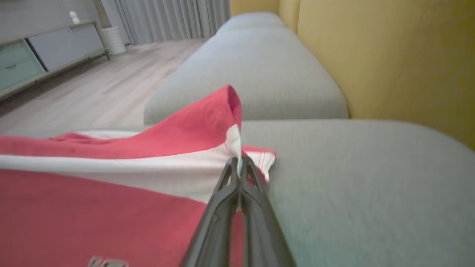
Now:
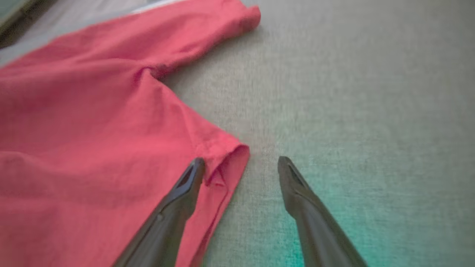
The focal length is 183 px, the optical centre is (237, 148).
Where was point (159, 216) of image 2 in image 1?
on the gripper
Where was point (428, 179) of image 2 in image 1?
out of view
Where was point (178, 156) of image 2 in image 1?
out of view
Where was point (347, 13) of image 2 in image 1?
[304, 185]
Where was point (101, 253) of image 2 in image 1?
out of view
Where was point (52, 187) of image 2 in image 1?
out of view
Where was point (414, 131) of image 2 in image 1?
out of view
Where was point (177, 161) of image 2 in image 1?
out of view
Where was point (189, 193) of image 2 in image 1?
on the gripper
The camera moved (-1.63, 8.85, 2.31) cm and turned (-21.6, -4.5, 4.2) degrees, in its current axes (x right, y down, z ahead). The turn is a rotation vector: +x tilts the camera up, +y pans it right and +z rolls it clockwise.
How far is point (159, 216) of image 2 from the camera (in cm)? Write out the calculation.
In image 1: it moves with the camera, so can't triangulate
Estimated depth: about 6.9 cm
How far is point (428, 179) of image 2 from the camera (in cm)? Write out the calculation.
In image 1: out of view, so can't triangulate
Estimated depth: about 9.4 cm
